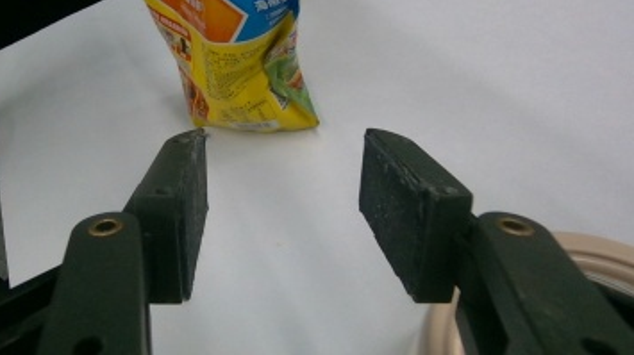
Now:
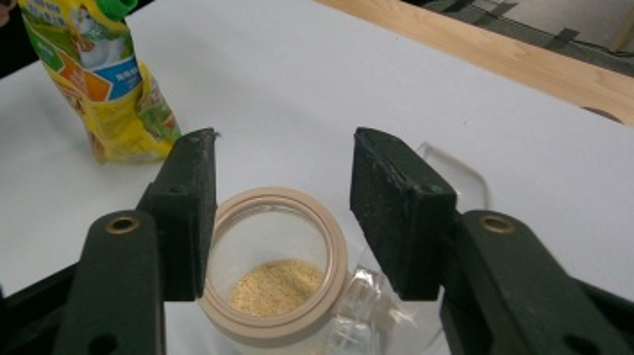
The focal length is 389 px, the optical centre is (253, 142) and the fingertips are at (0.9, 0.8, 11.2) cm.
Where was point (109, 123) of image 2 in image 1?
[228, 76]
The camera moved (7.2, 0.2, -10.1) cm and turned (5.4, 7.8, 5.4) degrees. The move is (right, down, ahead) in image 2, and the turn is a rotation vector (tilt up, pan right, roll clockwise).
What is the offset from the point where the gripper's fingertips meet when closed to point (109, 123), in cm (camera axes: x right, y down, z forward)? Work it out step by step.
Match in image 1: (228, 76)
Lens distortion: small
Without the rotation = (228, 76) rotated by (-5.4, -7.8, -5.4) degrees = (170, 118)
Disparity in x = 170 - 109 = 61 px
Pixels from centre = 170 - 253 = -83 px
Depth = (focal length * move right - pixels from centre * move ahead) / disparity = (389 * 7.2 - (-83) * (-10.1)) / 61 = (2800.8 - 838.3) / 61 = 1962.5 / 61 = 32.2 cm
Right of the camera = (x - centre x) * depth / focal length = (109 - 253) * 32.2 / 389 = -11.9 cm
Down from the camera = (y - centre y) * depth / focal length = (123 - 142) * 32.2 / 389 = -1.6 cm
Offset = (right, down, depth) - fingertips = (-11.9, -1.6, 32.2) - (0.9, 0.8, 11.2) = (-12.8, -2.4, 21.0) cm
Is that point where the fingertips would close? no
